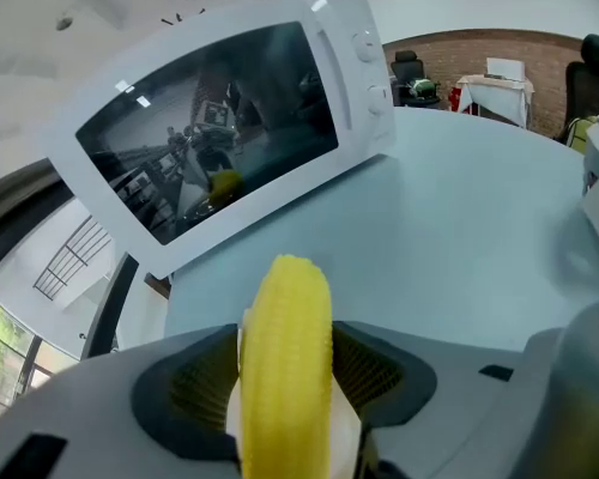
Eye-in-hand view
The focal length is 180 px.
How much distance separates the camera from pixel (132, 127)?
12.1 centimeters.

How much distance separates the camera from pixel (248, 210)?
22.9 centimeters.

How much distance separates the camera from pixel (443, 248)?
13.9 centimeters.

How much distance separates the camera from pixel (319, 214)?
22.7 centimeters.

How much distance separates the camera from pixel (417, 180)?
21.7 centimeters.

